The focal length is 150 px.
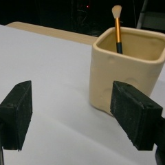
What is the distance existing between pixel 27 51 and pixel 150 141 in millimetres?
387

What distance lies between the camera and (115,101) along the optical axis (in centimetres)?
10.1

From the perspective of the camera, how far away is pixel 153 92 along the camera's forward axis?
288 mm

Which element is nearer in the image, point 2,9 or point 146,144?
point 146,144

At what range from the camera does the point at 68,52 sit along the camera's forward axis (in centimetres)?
39.2

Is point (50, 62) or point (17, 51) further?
point (17, 51)

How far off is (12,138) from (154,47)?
0.719 ft

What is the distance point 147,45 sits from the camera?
9.01 inches

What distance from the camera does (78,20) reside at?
1951mm

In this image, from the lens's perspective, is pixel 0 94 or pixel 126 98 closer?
pixel 126 98

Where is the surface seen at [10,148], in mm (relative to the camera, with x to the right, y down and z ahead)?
(-35, 33, 69)

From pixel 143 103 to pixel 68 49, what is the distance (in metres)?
0.347

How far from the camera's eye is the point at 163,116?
0.814ft

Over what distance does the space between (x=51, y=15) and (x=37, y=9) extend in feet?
0.527

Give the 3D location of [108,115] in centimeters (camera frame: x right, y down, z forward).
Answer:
(3.9, 5.2, 24.0)

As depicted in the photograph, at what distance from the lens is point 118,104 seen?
0.318 feet

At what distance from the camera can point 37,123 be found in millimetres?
222
